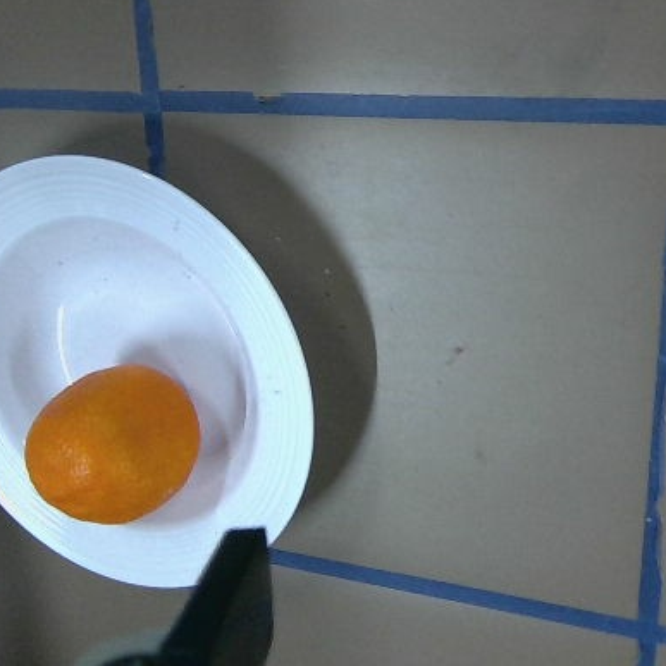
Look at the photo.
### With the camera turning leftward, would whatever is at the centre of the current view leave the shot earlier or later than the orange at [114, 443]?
Earlier

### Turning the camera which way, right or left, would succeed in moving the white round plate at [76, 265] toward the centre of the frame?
Left

